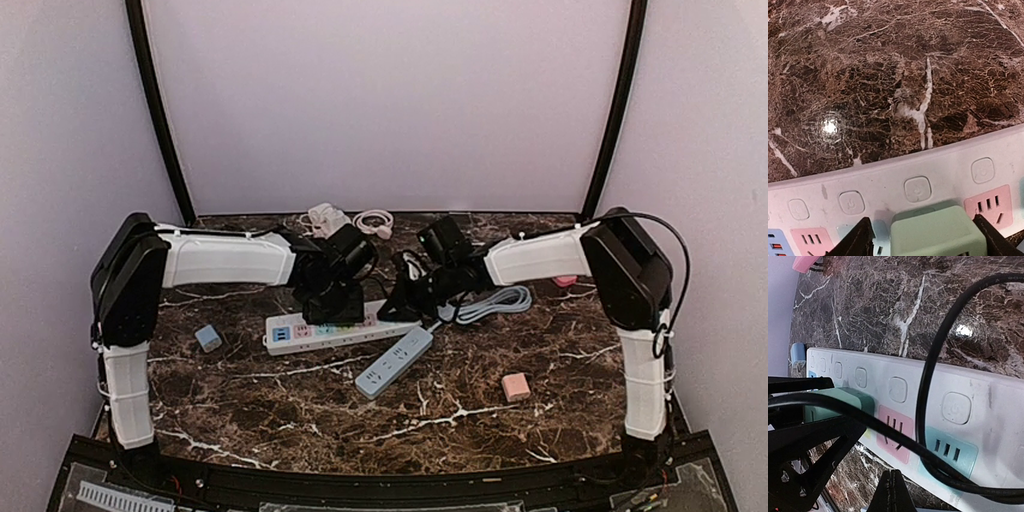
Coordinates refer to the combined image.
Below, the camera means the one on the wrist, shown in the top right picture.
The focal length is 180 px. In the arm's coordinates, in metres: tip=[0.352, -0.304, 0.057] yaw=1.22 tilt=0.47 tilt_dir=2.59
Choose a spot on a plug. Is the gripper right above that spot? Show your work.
Plug: at (936, 234)
Going straight down, the gripper lands at: (920, 218)
Error right in the picture: about 0.003 m
Error up in the picture: about 0.009 m, ignoring height (the point only appears below the landing spot because of the viewpoint)
Picture right, in the arm's axes = (cos(yaw), sin(yaw)) = (cos(1.22), sin(1.22)) = (0.344, 0.939)
Picture up, in the arm's axes = (-sin(yaw), cos(yaw)) = (-0.939, 0.344)
Move = error right * picture right + error up * picture up = 0.003 * (0.344, 0.939) + 0.009 * (-0.939, 0.344) = (-0.007, 0.006) m
New position = tip + move = (0.352, -0.304) + (-0.007, 0.006) = (0.345, -0.298) m
Distance to move = sqrt((-0.007)^2 + 0.006^2) = 0.009 m
Lined up (within 0.02 m)? 0.009 < 0.02, so yes
